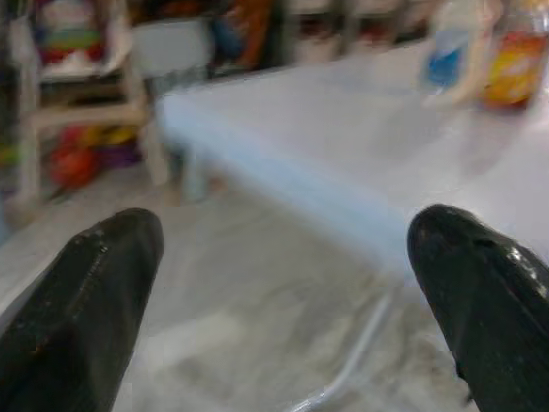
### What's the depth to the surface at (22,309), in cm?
5.9 cm

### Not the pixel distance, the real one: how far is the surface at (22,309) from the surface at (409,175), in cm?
30.3 cm

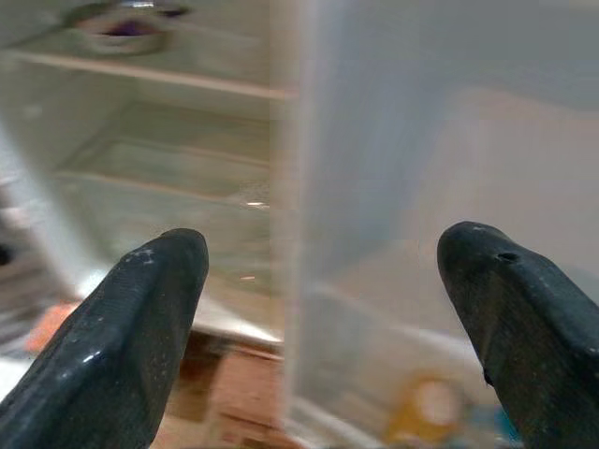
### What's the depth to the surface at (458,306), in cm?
9.2 cm

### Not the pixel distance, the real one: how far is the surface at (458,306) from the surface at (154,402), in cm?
7.0 cm

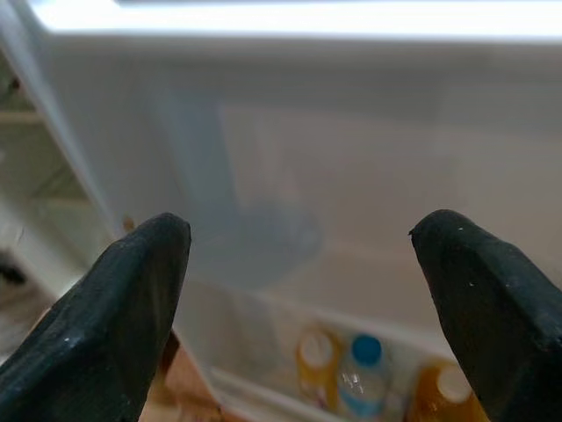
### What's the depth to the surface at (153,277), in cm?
7.4 cm

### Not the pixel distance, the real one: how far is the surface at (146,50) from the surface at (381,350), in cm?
33.5 cm

